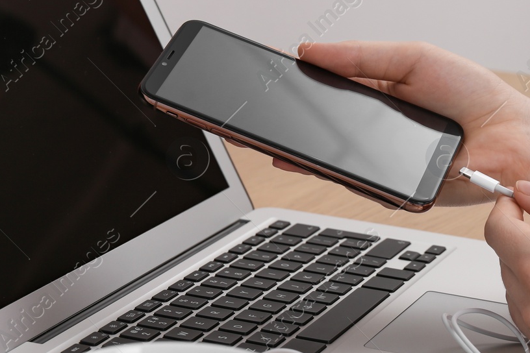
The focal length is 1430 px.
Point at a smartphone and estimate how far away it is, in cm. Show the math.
Position in the image: (303, 117)
Edges: (156, 61), (450, 170)
Apparent size = sqrt((450 - 156)^2 + (170 - 61)^2) = 314 px
True size ≈ 14.9 cm
Distance = focal length * true size / apparent size = 1430 * 14.9 / 314 = 67.9 cm
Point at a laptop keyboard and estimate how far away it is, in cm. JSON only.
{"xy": [272, 292], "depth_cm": 70.6}
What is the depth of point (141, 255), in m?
0.731
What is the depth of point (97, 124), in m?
0.732
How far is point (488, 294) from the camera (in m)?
0.721
